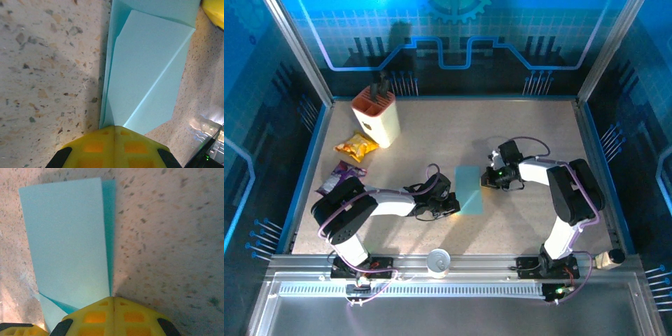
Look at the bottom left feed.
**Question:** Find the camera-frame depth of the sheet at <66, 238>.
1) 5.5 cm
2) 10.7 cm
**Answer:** 2

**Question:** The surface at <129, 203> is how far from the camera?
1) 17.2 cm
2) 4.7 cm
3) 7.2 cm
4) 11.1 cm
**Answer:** 3

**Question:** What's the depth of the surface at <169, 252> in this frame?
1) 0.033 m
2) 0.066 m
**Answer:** 2

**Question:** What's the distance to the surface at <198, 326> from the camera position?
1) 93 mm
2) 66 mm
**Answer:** 2

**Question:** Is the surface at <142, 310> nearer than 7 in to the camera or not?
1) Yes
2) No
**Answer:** 1

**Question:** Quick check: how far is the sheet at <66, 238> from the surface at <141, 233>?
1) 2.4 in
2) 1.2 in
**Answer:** 1

